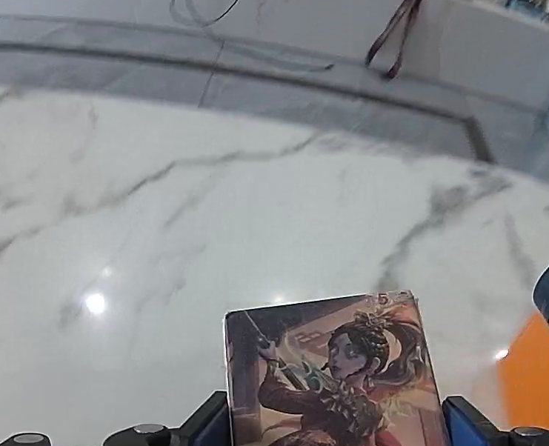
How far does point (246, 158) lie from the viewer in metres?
0.514

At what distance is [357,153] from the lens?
21.77 inches

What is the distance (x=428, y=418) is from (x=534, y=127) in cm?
176.4

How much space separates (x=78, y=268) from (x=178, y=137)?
18.6 cm

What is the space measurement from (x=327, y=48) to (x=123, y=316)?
147.7 cm

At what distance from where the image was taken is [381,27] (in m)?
1.621

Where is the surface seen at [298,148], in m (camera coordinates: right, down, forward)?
(0.022, -0.073, 0.542)

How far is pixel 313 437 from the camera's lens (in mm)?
136

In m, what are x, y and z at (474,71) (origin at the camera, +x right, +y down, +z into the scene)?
(0.640, -0.509, 1.690)

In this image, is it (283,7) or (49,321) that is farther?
(283,7)

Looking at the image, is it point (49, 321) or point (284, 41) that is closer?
point (49, 321)

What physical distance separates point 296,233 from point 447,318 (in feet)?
0.450

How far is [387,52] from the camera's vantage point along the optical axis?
167.0cm

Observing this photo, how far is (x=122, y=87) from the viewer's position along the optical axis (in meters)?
1.373

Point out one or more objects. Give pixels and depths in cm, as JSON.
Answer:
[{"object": "illustrated card box", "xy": [342, 433], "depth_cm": 13.6}, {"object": "marble table", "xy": [46, 240], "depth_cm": 39.6}]

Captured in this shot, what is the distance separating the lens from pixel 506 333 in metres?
0.402

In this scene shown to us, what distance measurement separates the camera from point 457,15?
157.3 cm

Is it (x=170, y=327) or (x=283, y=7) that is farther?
(x=283, y=7)
